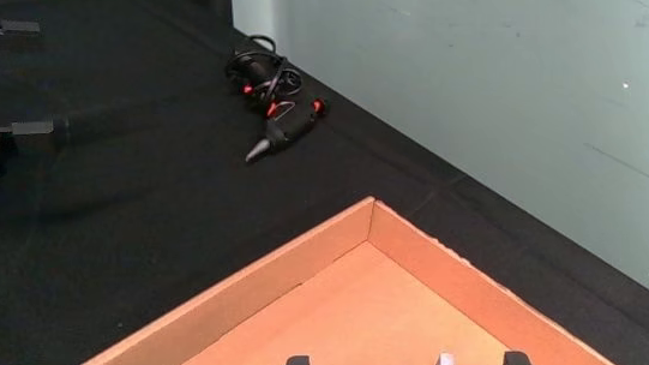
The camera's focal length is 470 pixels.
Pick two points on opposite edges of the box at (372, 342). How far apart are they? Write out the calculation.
Physical size: about 24.6 cm
Edges: (89, 360), (564, 331)
Apparent size = sqrt((564 - 89)^2 + (360 - 331)^2) = 476 px
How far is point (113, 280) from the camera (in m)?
0.295
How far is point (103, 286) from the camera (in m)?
0.291
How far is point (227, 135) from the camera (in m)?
0.431
